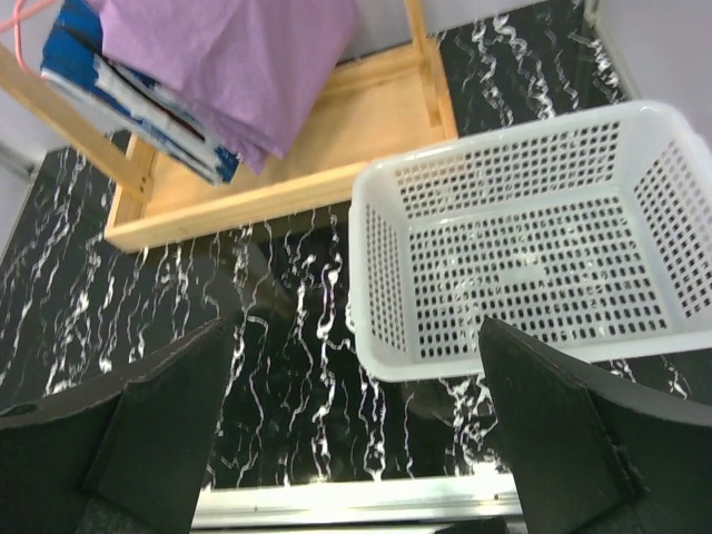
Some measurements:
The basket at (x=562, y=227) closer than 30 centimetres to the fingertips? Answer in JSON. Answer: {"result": false}
